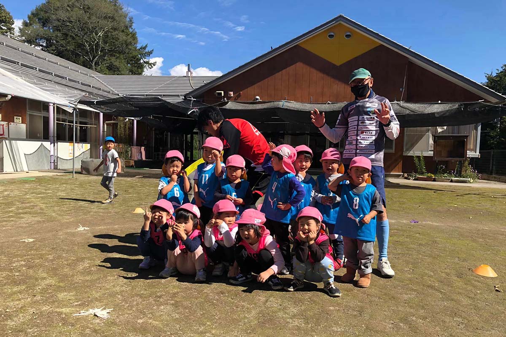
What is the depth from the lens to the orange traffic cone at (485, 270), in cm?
353.7
